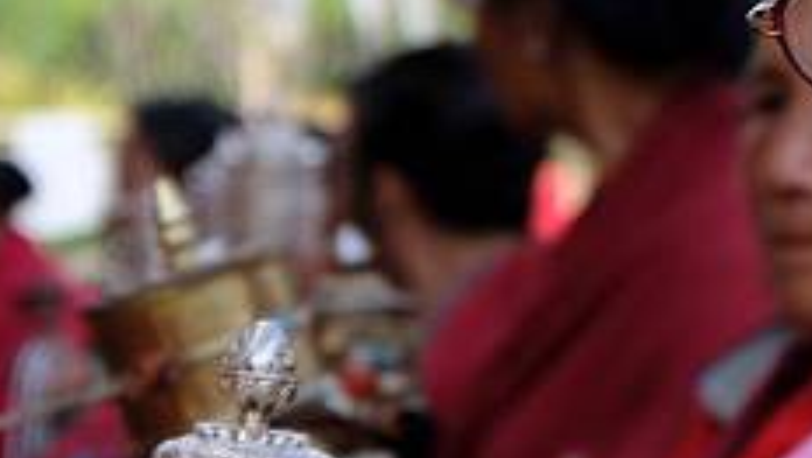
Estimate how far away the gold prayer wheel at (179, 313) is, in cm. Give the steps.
Opposite edges: (265, 252), (141, 448)
Physical size ≈ 17.9 cm
Size in pixels = √((265 − 141)² + (448 − 252)²) = 232 px
Focal length ≈ 2820 px
Depth = focal length × physical size / size in pixels = 2820 × 17.9 / 232 = 217.6 cm
